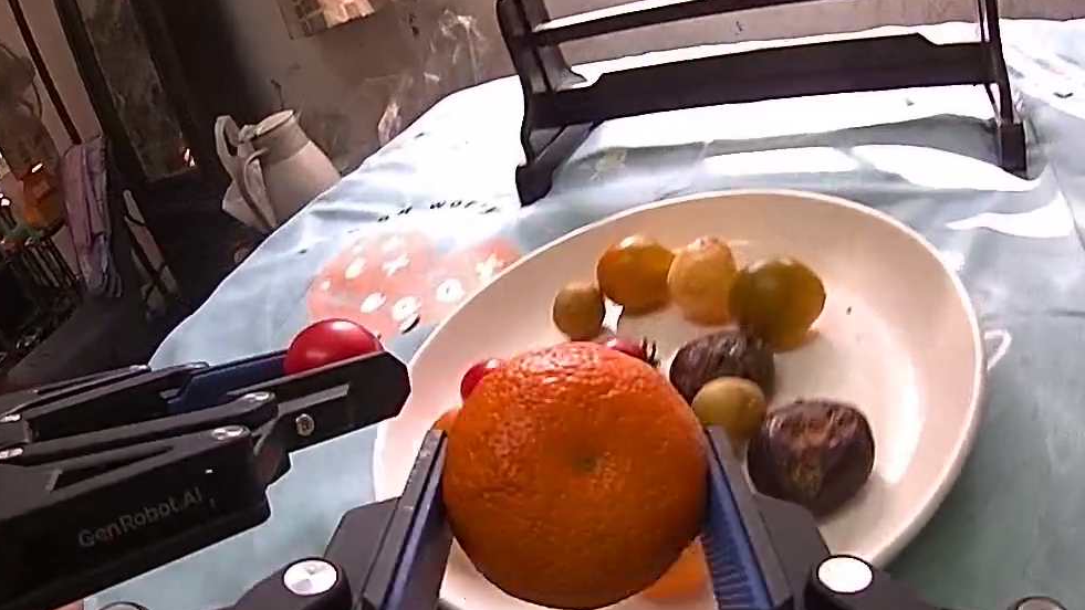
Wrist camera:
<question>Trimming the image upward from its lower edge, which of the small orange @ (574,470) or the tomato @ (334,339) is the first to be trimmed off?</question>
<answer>The small orange.</answer>
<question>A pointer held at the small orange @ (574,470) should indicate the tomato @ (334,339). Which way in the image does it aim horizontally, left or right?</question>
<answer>Left.</answer>
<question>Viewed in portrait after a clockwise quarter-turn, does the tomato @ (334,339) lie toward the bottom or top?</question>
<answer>Top.</answer>
